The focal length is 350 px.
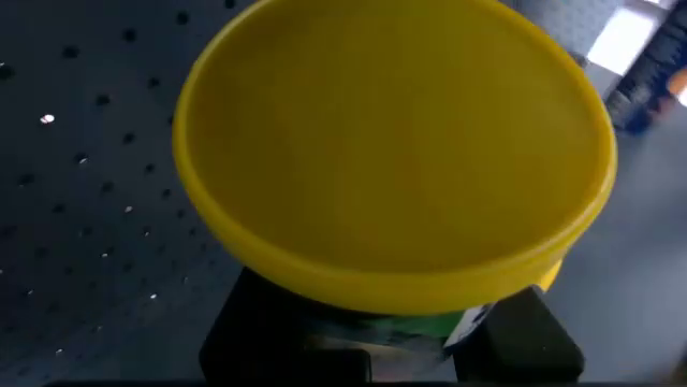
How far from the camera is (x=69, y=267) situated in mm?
244

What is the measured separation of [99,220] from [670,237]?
1.690 feet

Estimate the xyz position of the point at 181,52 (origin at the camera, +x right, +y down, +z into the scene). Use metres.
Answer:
(-0.097, -0.087, 0.206)

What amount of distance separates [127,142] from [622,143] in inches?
21.36

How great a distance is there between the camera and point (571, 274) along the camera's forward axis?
33.4 centimetres

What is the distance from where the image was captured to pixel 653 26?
0.389 m

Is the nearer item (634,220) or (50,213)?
(50,213)

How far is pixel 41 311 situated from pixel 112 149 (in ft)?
0.456

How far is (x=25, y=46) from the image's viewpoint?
16.5 cm

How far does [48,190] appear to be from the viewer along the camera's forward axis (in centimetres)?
20.8

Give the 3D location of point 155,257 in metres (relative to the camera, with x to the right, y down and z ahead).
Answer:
(-0.156, 0.047, 0.284)

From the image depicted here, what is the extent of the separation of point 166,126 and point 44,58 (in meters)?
0.068

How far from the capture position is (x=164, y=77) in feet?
0.686

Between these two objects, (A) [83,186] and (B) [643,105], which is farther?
(B) [643,105]

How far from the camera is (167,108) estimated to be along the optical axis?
0.724 ft

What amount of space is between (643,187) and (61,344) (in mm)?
595

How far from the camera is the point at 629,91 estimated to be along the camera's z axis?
407 millimetres

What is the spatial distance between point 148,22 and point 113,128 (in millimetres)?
67

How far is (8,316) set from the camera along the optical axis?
239 millimetres

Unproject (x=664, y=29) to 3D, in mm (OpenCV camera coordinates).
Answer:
(331, -176, 363)

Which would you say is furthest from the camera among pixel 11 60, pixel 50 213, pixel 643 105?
pixel 643 105

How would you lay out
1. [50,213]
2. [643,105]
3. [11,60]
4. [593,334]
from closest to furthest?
[11,60], [50,213], [593,334], [643,105]

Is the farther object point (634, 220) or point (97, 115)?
point (634, 220)
